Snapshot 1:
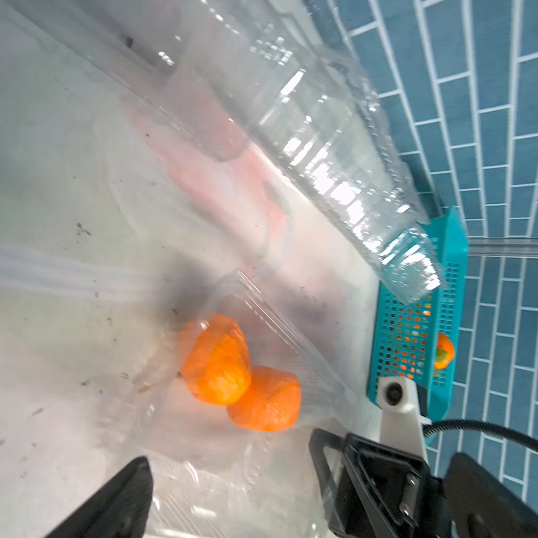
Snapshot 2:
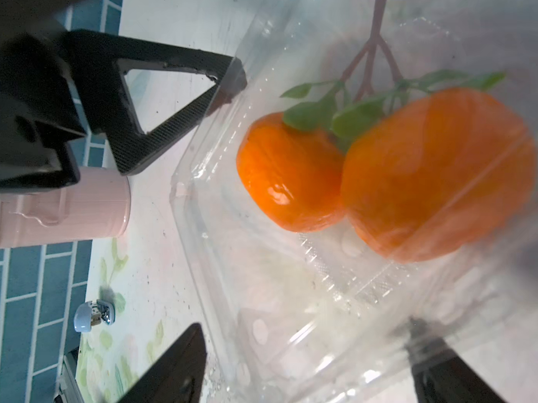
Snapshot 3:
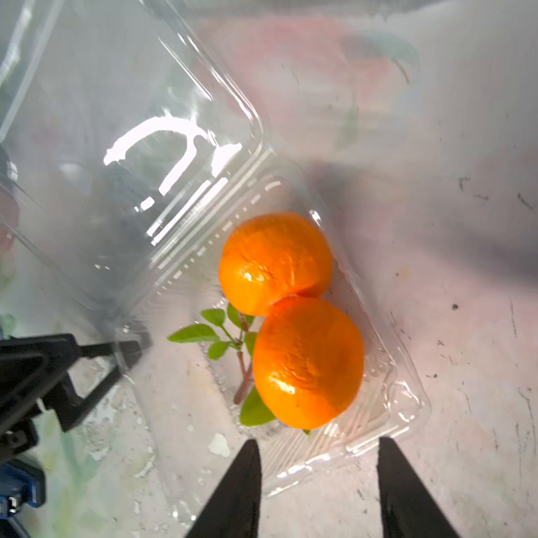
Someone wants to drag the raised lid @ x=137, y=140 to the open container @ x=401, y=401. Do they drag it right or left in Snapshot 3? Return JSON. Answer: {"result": "right"}
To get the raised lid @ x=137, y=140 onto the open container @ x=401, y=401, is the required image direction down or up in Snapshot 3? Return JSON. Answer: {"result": "down"}
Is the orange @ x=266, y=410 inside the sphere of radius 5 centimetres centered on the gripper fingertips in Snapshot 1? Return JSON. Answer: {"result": false}
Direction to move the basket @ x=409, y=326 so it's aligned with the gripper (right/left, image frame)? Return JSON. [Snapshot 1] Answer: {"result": "left"}
